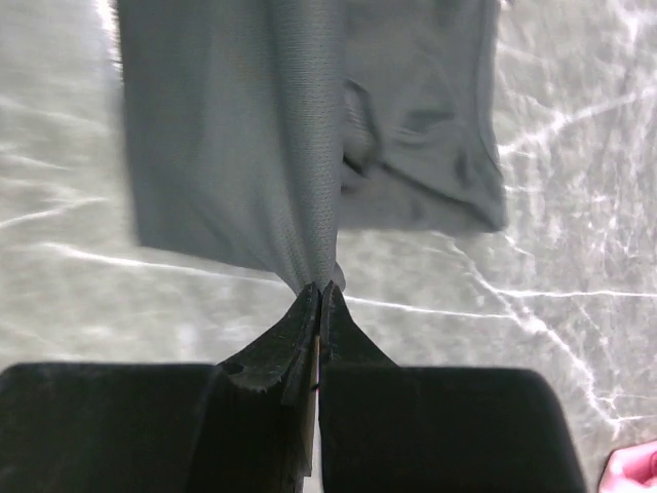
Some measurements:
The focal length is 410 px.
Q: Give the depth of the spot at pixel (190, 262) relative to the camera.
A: I'd say 26.4 cm.
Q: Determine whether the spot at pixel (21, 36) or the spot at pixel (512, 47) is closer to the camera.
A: The spot at pixel (21, 36) is closest.
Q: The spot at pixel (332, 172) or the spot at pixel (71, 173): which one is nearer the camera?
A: the spot at pixel (332, 172)
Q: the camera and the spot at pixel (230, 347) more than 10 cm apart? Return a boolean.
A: true
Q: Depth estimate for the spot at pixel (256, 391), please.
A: 4.2 cm from the camera.
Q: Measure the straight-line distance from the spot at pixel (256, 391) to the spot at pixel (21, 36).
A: Around 27.5 cm.
